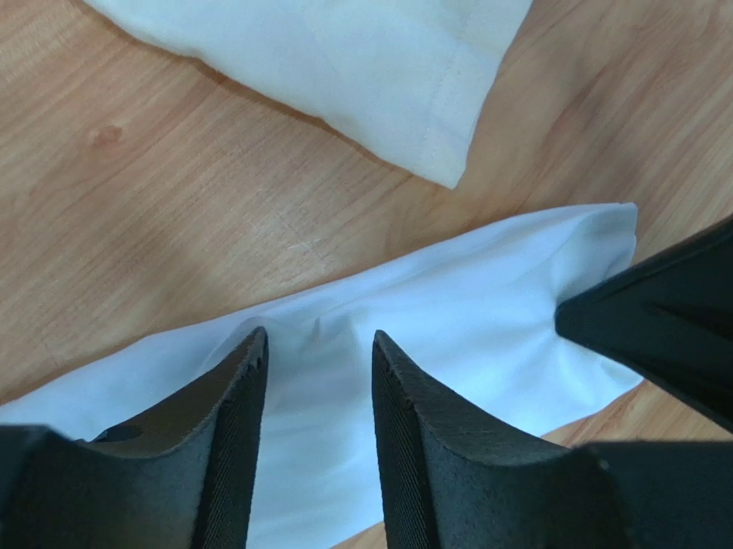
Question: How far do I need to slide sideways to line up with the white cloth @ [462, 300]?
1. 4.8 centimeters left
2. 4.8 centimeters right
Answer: 2

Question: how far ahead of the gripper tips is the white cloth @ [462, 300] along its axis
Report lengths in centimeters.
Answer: 2.1 centimeters.

